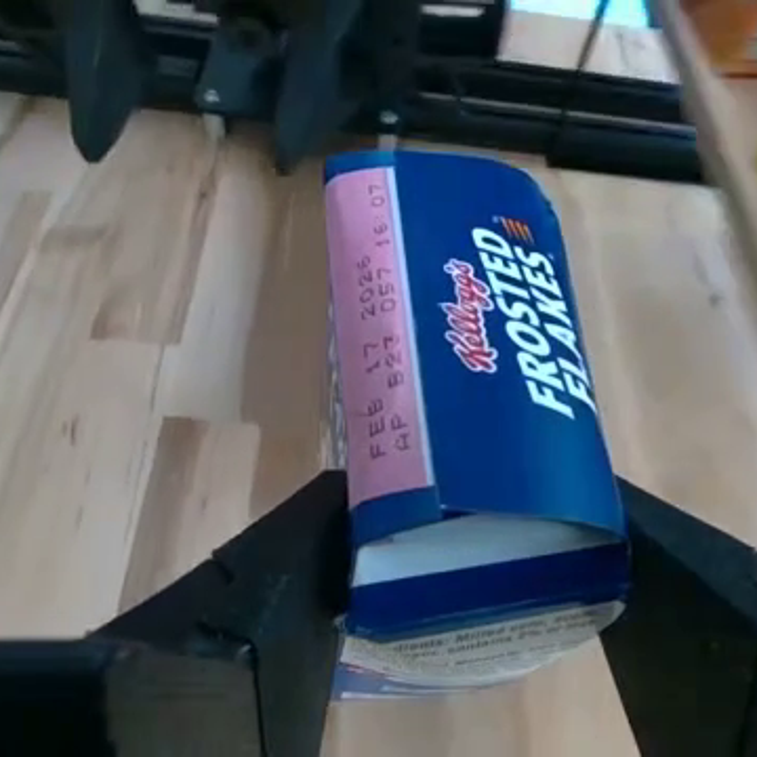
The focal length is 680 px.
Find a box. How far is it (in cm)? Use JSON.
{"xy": [488, 526], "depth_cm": 8.2}
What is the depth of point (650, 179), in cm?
46.1
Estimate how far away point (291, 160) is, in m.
0.194
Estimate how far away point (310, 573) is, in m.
0.078
